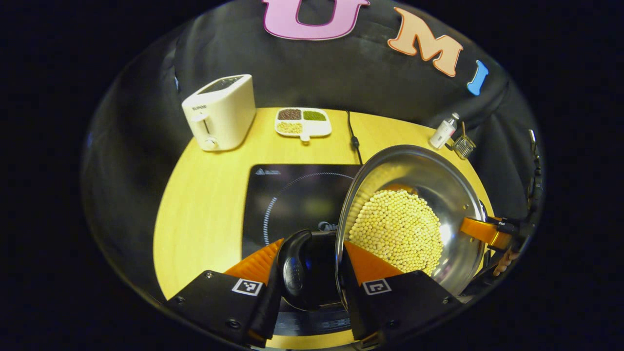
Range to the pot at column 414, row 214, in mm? 191 millimetres or so.
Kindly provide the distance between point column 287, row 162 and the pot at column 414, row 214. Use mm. About 277 millimetres.
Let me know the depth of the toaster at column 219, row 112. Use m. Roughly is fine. It's 0.25 metres away.
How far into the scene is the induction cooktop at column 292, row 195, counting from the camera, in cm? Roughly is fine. 24 centimetres.
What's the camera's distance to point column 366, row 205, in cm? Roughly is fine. Maybe 19 centimetres.
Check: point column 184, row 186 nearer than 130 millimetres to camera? no
